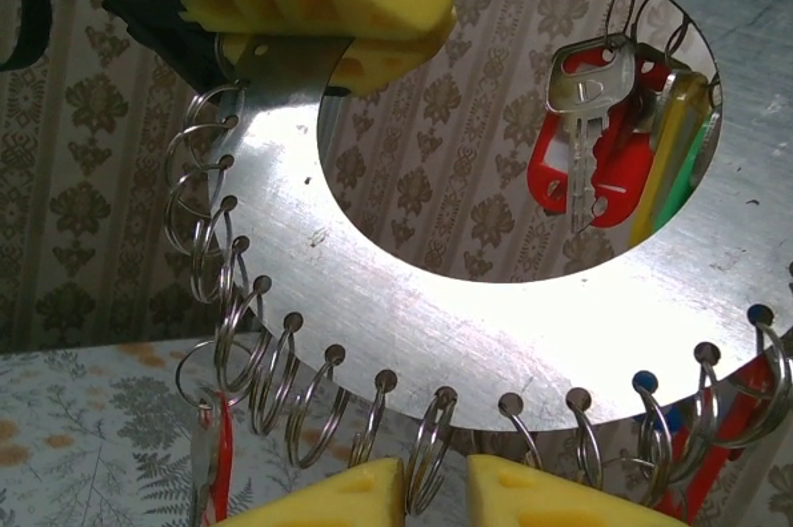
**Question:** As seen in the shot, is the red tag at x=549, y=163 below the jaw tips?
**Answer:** No.

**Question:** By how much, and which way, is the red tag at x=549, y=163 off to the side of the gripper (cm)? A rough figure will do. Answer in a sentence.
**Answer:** The sideways correction needed to align the end effector with the red tag at x=549, y=163 is 3 centimeters right.

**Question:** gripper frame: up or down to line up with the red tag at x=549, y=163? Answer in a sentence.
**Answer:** In gripper coordinates, pointing straight at the red tag at x=549, y=163 requires the gripper to move up.

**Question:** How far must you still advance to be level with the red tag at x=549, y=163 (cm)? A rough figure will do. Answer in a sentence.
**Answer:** The approach-axis offset between the TCP and the red tag at x=549, y=163 is 8 centimeters.

